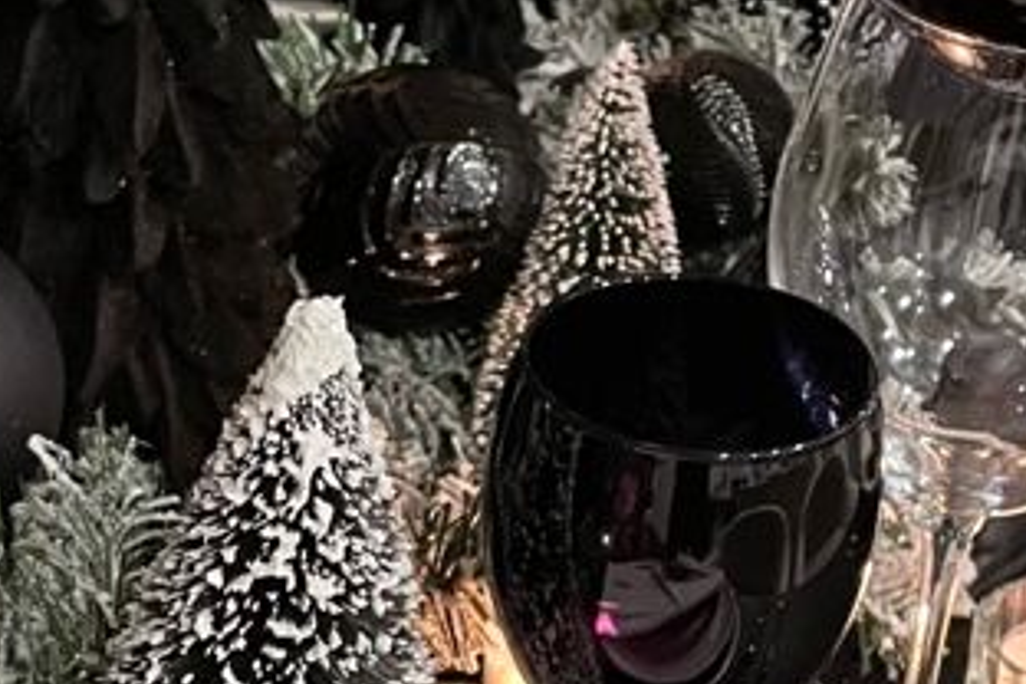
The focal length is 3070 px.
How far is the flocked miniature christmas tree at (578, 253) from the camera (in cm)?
77.3
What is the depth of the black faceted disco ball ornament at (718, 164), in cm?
88.2
